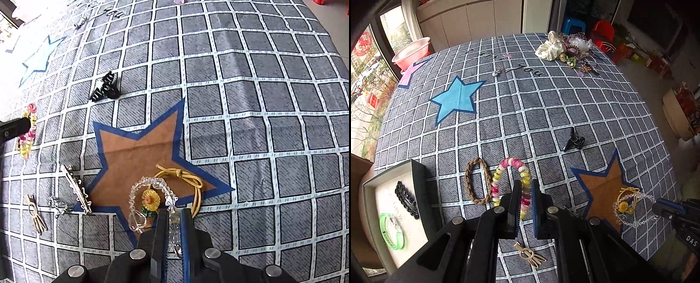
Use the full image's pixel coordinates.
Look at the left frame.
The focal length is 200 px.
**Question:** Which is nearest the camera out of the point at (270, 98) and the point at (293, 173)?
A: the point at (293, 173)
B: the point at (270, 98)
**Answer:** A

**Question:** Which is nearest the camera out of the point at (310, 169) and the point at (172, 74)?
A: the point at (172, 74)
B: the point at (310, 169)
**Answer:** B

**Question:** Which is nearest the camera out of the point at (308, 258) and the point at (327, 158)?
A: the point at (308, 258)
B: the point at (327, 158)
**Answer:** A

